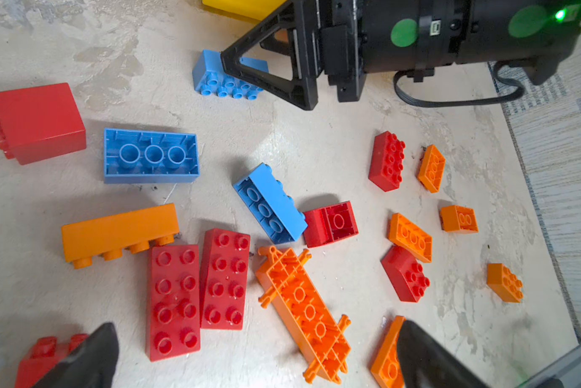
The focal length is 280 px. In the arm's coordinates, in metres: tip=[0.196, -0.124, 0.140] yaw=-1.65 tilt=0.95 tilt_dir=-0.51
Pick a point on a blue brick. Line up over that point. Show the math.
Blue brick: pixel (260, 191)
Where the gripper would land: (178, 311)
Offset right in the image ≈ 0.055 m
Offset up in the image ≈ 0.080 m
Image right, in the arm's axes = (cos(yaw), sin(yaw)) = (cos(-1.65), sin(-1.65)) = (-0.079, -0.997)
Image up, in the arm's axes = (-sin(yaw), cos(yaw)) = (0.997, -0.079)
Move = offset right * image right + offset up * image up = 0.055 * (-0.079, -0.997) + 0.080 * (0.997, -0.079) = (0.075, -0.061) m
New position = tip + move = (0.196, -0.124) + (0.075, -0.061) = (0.271, -0.185) m
Length of the move = sqrt(0.075^2 + (-0.061)^2) = 0.097 m
Already lined up (within 0.02 m)? 0.097 >= 0.02, so no
